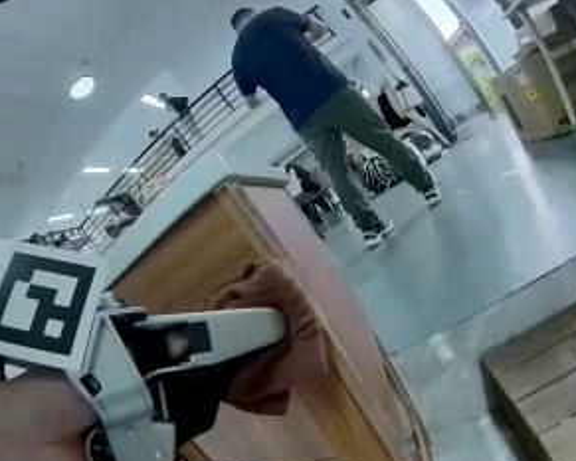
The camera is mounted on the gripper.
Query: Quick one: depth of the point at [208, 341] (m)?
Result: 0.161 m
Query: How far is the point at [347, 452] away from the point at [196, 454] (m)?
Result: 0.182 m
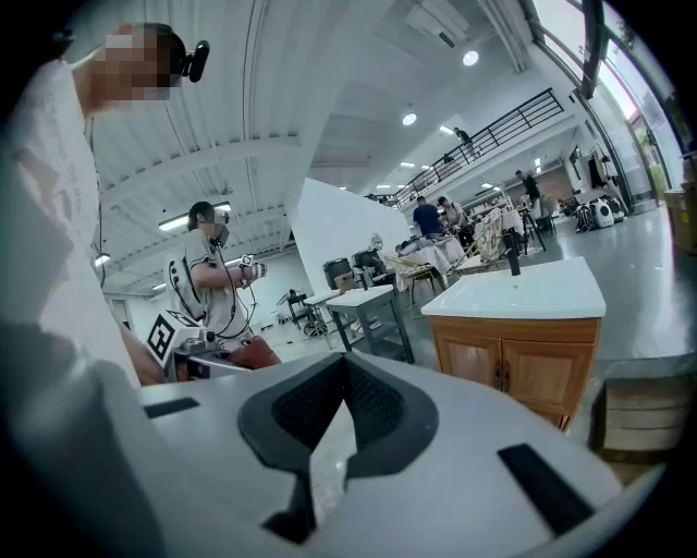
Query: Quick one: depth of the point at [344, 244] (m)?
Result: 4.163 m
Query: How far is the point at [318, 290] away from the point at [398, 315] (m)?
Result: 2.411 m
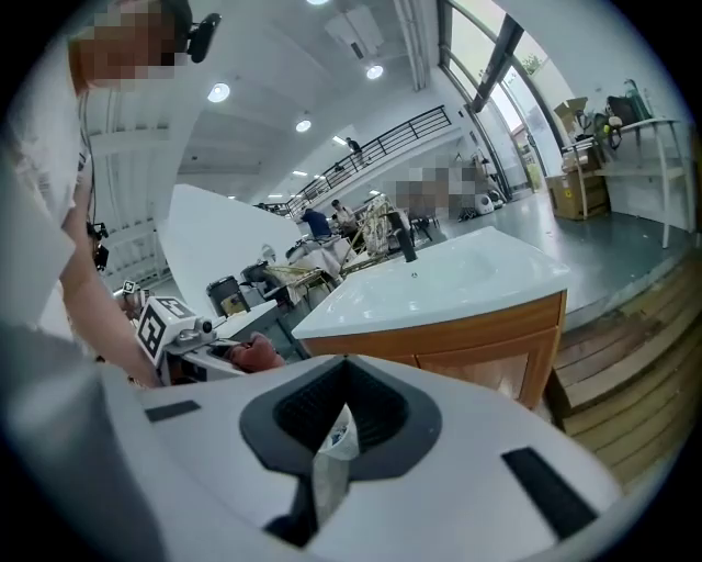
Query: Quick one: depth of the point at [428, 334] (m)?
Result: 0.270 m
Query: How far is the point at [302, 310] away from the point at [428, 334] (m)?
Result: 2.090 m
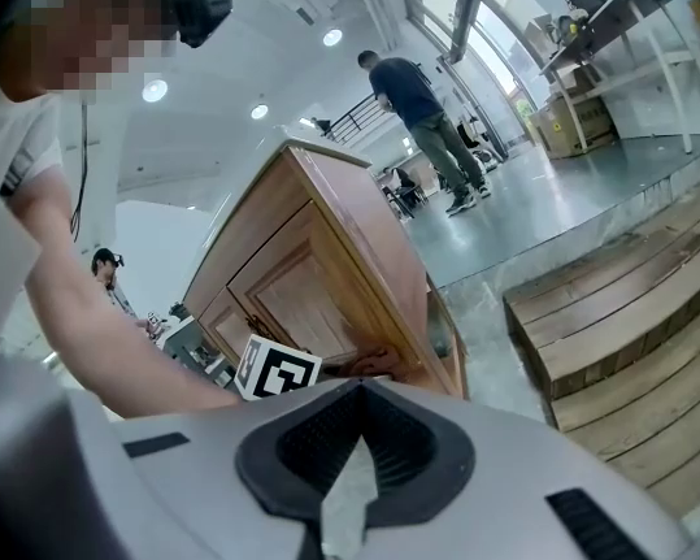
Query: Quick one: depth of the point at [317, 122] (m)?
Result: 5.320 m
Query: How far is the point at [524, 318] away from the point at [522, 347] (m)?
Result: 0.174 m
